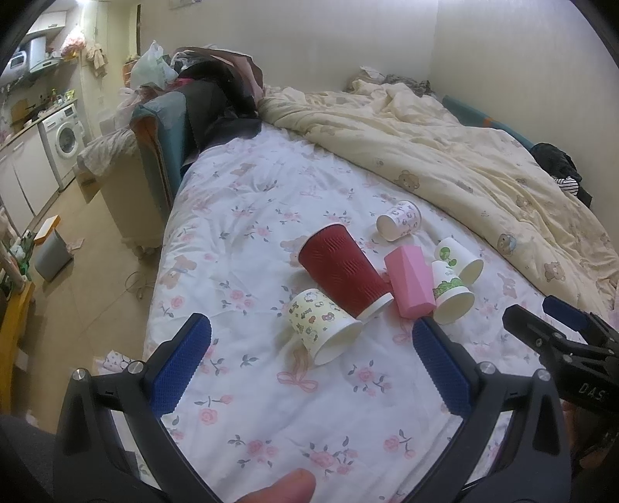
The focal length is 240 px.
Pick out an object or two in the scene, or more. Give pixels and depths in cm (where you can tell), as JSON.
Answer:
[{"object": "grey bin", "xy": [50, 253]}, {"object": "small yellow patterned cup", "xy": [323, 327], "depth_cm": 23.7}, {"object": "washing machine", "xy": [65, 137]}, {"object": "pink faceted cup", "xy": [411, 280], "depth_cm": 30.9}, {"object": "tall red ribbed cup", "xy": [342, 272], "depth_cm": 30.3}]

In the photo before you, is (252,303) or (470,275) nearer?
(252,303)

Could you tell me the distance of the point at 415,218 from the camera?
426 millimetres

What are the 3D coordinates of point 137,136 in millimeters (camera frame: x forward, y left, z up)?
(357, 359, 232)

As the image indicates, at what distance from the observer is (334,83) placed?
51.14 inches

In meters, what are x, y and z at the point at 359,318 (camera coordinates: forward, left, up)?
(0.282, -0.060, -0.087)

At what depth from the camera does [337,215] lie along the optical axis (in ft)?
1.573

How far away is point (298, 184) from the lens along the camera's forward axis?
537mm

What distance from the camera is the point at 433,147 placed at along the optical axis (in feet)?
2.386

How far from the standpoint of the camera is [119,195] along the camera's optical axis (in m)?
0.623

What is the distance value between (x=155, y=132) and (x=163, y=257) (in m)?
0.253

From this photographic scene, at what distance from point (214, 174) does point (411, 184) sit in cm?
47.6

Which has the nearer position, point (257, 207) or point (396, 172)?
point (257, 207)

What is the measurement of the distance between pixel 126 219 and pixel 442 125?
138.9cm

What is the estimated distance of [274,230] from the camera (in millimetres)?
421

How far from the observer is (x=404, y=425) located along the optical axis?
20.9 cm

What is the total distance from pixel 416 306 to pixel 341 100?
1184 mm

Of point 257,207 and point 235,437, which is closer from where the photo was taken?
point 235,437
